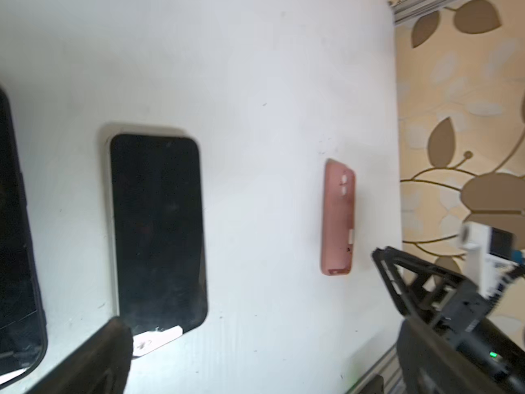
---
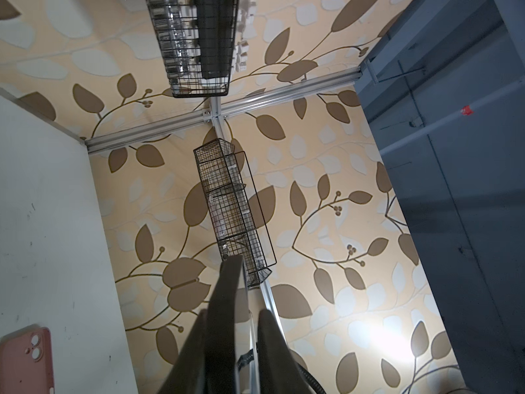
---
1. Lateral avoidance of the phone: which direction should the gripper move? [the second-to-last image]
Right.
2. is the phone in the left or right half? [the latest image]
Left.
